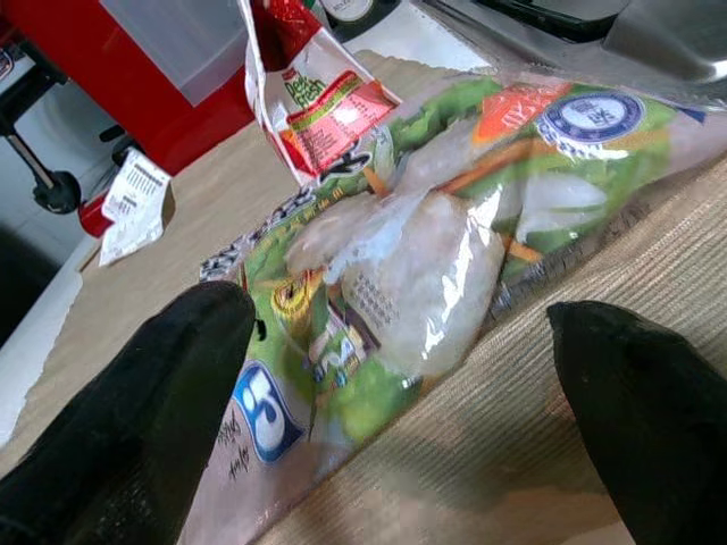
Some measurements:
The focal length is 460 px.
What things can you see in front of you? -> A large printed plastic food bag, a red and white packet, a white paper slip, a red object, a metallic item and your two black gripper fingers on or around a brown surface.
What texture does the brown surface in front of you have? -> Fine ridges or ribbed lines
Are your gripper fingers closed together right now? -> No, they are apart
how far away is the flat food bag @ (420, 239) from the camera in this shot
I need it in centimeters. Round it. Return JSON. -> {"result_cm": 11}
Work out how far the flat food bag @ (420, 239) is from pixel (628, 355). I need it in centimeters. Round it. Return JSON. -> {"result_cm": 5}
